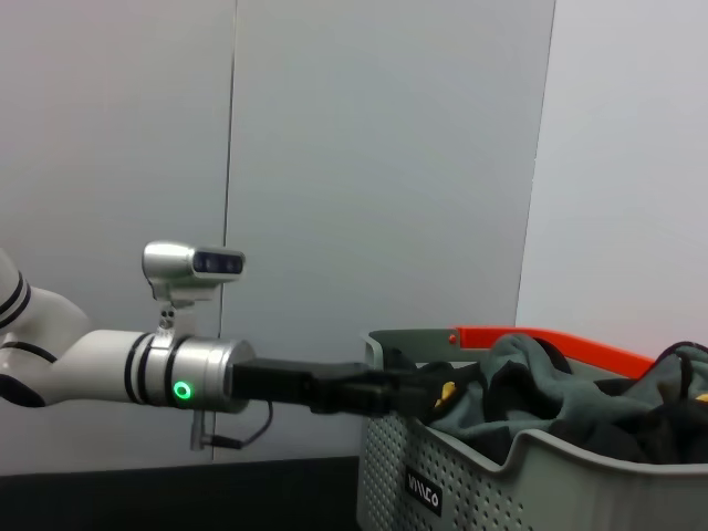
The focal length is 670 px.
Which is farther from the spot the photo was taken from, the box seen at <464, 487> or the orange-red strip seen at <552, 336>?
The orange-red strip.
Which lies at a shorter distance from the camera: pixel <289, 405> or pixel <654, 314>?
Pretty sure it's pixel <654, 314>.
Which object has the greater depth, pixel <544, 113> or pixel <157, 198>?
Looks like pixel <544, 113>.
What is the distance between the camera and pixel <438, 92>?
About 836 millimetres from the camera.
